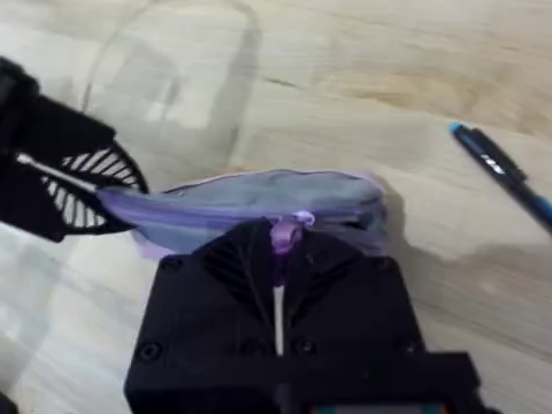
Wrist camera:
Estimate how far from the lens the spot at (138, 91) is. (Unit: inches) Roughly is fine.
16 in
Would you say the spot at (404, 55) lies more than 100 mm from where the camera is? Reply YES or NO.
YES
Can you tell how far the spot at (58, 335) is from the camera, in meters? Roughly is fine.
0.42 m
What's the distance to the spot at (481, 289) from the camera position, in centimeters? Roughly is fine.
28 cm
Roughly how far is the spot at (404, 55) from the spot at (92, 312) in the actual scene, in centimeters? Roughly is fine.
36 cm
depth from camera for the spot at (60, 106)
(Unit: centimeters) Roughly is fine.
28 cm
